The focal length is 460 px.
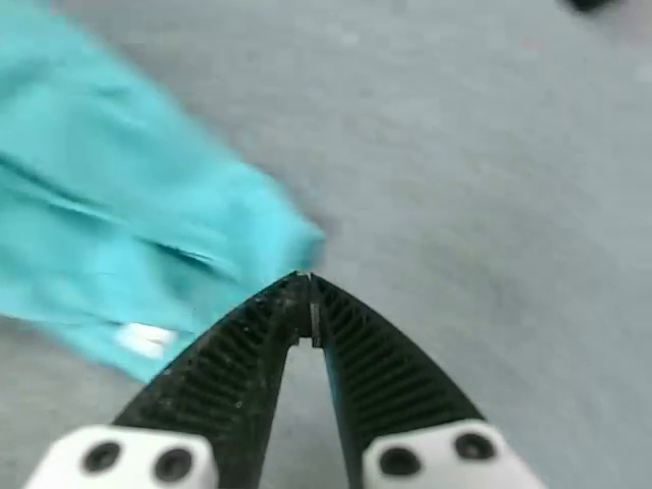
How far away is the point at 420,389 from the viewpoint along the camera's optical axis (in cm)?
9.0

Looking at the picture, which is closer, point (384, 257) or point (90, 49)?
point (90, 49)

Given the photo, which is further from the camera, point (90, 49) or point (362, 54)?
point (362, 54)

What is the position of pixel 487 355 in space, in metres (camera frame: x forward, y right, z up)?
(0.292, 0.105, -0.074)

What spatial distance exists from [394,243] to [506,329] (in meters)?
0.096

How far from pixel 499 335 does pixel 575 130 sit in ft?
0.457

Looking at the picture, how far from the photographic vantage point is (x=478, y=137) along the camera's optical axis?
278mm

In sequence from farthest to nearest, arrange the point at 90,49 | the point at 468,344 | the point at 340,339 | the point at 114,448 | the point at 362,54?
the point at 468,344, the point at 362,54, the point at 90,49, the point at 340,339, the point at 114,448

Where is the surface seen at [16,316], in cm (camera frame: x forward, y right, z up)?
(22.2, -14.6, -3.8)

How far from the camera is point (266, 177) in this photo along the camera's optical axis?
0.814 feet

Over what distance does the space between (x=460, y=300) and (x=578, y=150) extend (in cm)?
12.4

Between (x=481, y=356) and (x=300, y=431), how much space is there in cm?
12.1

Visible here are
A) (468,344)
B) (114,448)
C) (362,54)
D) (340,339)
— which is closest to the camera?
(114,448)

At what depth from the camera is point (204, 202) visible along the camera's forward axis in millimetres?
241

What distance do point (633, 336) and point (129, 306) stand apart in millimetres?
328

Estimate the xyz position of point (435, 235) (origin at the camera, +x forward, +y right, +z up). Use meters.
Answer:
(0.276, 0.069, 0.001)

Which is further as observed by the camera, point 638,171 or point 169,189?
point 638,171

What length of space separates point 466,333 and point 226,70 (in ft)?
0.679

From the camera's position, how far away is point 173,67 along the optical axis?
23.3 centimetres

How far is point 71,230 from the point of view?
0.227 metres

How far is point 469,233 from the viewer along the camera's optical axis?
0.282m

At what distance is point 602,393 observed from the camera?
318mm

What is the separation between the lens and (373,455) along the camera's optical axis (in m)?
0.074
